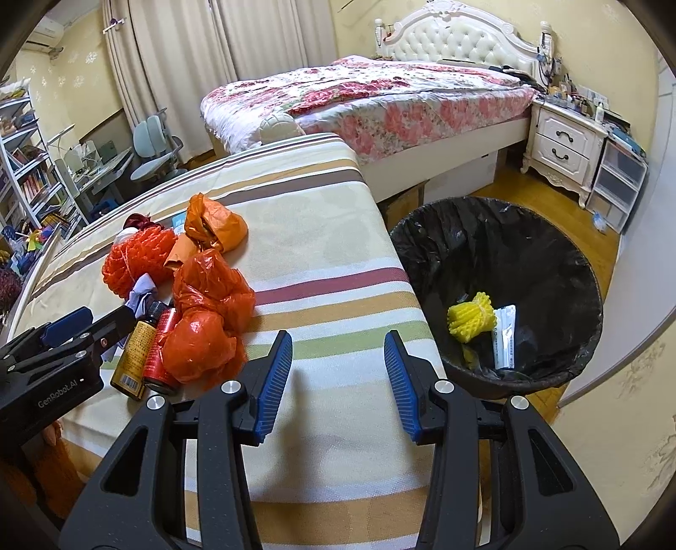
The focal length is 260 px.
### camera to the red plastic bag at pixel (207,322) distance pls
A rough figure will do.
About 5 inches from the camera.

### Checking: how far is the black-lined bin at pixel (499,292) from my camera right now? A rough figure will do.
13 inches from the camera.

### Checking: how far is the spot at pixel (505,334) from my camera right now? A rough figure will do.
Around 12 inches.

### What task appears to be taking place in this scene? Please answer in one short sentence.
Rubbish is being cleared from the table into a bin.

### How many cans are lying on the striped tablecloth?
Two cans

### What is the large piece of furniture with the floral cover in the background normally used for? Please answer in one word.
Sleeping

